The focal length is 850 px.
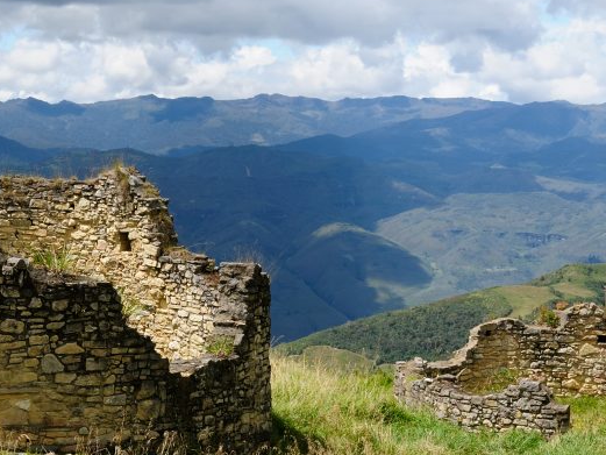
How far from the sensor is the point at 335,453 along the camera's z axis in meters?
14.7

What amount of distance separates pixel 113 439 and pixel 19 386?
1.46 meters

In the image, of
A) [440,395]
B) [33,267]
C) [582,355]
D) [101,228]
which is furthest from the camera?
[582,355]

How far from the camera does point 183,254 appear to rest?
15.5 meters

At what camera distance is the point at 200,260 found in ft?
49.4

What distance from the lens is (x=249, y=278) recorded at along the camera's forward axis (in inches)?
566

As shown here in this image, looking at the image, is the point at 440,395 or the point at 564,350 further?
the point at 564,350

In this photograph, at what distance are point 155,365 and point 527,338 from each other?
575 inches

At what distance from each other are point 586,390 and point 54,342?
17127 millimetres

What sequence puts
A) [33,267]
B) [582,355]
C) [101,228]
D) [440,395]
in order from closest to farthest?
[33,267]
[101,228]
[440,395]
[582,355]

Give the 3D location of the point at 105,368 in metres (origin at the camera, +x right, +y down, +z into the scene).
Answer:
(-2.60, 1.84, 11.14)

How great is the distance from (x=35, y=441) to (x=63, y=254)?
628 cm

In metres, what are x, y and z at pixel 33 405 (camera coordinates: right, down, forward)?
(-3.45, 2.27, 10.81)

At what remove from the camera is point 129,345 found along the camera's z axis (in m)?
11.3

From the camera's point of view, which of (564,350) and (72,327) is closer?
(72,327)

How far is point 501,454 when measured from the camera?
1716cm

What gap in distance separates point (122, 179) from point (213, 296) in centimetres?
335

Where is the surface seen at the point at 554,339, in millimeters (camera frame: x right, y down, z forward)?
(6718, 2968, 23852)

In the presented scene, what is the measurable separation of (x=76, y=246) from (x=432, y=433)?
26.9ft

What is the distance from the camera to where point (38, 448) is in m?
10.8

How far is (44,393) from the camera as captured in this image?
35.6ft

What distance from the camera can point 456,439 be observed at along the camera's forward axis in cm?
1811

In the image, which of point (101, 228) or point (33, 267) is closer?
point (33, 267)
